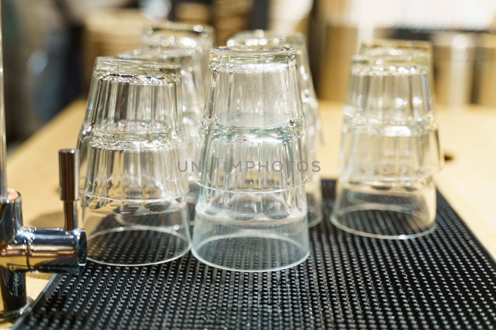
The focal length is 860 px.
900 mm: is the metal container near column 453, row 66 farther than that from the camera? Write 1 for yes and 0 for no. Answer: 1
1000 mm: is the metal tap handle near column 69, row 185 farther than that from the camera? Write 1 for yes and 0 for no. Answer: 0
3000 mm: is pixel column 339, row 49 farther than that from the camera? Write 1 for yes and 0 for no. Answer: 0
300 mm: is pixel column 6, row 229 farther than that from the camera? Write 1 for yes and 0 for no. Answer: 1
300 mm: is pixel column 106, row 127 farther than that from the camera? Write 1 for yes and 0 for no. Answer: 1
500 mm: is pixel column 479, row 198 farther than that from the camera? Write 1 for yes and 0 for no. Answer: 1
